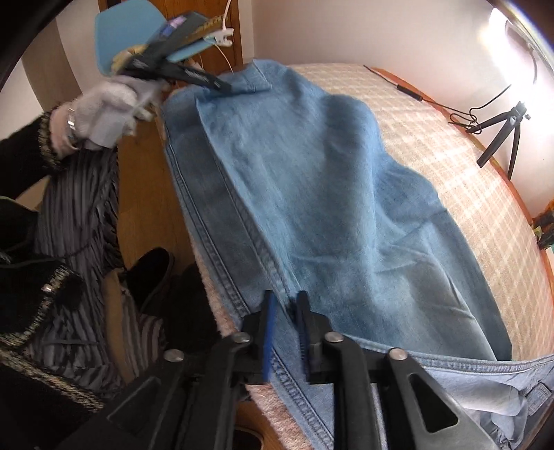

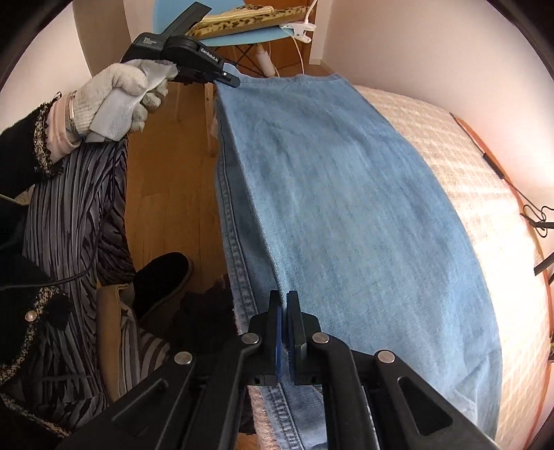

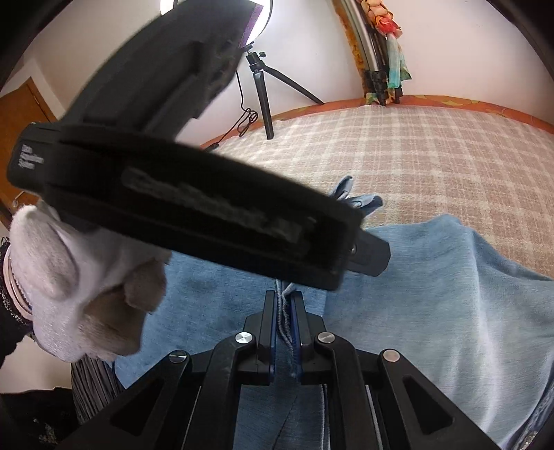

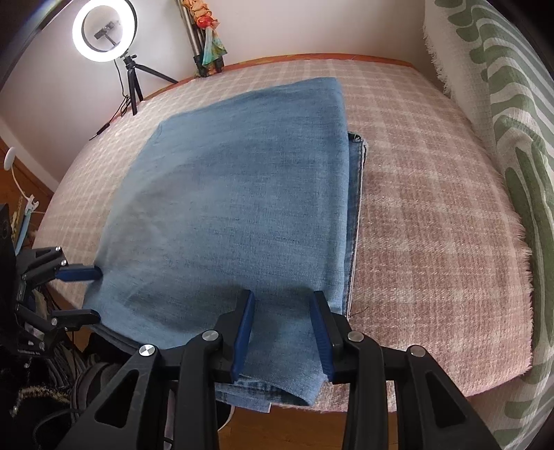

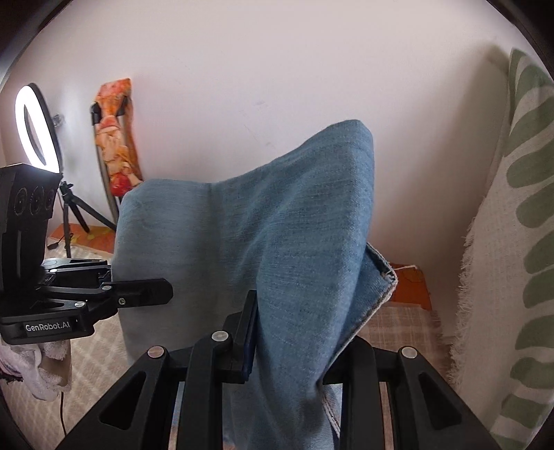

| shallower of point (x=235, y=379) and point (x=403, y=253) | point (x=235, y=379) |
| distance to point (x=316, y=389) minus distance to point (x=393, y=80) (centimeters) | -9.4 |
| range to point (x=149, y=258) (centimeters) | 13.7 |
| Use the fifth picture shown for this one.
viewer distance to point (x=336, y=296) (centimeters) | 7.0 |
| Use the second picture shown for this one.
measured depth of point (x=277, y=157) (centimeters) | 18.9 |
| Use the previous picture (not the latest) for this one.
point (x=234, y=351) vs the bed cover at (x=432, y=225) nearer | point (x=234, y=351) |
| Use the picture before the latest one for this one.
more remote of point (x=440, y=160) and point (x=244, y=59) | point (x=244, y=59) |
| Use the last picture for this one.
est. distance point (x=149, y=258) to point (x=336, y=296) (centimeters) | 13.3 |
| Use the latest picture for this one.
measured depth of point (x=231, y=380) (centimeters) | 6.4 |
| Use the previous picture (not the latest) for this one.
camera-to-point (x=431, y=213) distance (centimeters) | 15.3 |
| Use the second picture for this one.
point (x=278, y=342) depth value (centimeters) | 7.7 |
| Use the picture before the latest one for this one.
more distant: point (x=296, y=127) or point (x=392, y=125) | point (x=392, y=125) |
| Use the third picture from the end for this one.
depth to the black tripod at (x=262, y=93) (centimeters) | 36.7 |
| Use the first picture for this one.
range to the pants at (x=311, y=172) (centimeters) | 19.7 |
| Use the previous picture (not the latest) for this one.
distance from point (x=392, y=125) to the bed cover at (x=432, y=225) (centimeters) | 14.8 |
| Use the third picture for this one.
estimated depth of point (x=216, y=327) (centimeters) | 17.7 |
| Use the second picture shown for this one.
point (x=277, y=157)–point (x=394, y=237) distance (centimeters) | 12.9 |
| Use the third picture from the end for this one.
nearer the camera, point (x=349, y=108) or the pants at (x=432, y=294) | pants at (x=432, y=294) |
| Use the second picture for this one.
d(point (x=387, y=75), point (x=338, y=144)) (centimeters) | 80.0 |
